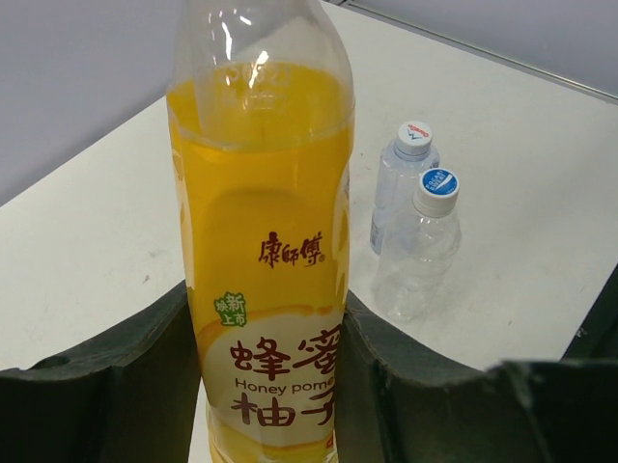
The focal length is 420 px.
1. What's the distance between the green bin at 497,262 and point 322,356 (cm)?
I'd need a view that shows the green bin, and this one doesn't.
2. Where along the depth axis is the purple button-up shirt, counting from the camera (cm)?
I don't see any purple button-up shirt in this image.
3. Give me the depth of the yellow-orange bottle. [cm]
~8.5 cm
